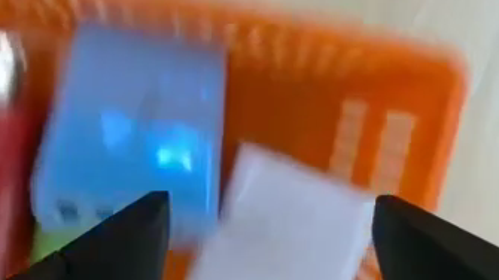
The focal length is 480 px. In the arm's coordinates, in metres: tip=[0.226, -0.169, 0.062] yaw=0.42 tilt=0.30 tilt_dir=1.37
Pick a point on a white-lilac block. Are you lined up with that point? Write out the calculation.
White-lilac block: at (276, 247)
Where the gripper would land: (260, 204)
Offset right in the image: about 0.004 m
Offset up in the image: about -0.011 m
Image right, in the arm's axes = (cos(yaw), sin(yaw)) = (cos(0.42), sin(0.42)) = (0.913, 0.408)
Image up, in the arm's axes = (-sin(yaw), cos(yaw)) = (-0.408, 0.913)
Move = offset right * image right + offset up * image up = 0.004 * (0.913, 0.408) + (-0.011) * (-0.408, 0.913) = (0.008, -0.008) m
New position = tip + move = (0.226, -0.169) + (0.008, -0.008) = (0.234, -0.177) m
Length of the move = sqrt(0.008^2 + (-0.008)^2) = 0.011 m
Lined up (within 0.02 m)? 0.011 < 0.02, so yes
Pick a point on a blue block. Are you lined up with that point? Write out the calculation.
Blue block: at (134, 140)
Where the gripper would land: (260, 204)
Offset right in the image: about -0.030 m
Offset up in the image: about 0.016 m
Image right, in the arm's axes = (cos(yaw), sin(yaw)) = (cos(0.42), sin(0.42)) = (0.913, 0.408)
Image up, in the arm's axes = (-sin(yaw), cos(yaw)) = (-0.408, 0.913)
Move = offset right * image right + offset up * image up = -0.030 * (0.913, 0.408) + 0.016 * (-0.408, 0.913) = (-0.034, 0.002) m
New position = tip + move = (0.226, -0.169) + (-0.034, 0.002) = (0.192, -0.167) m
Length of the move = sqrt((-0.034)^2 + 0.002^2) = 0.034 m
Lined up (within 0.02 m)? 0.034 >= 0.02, so no
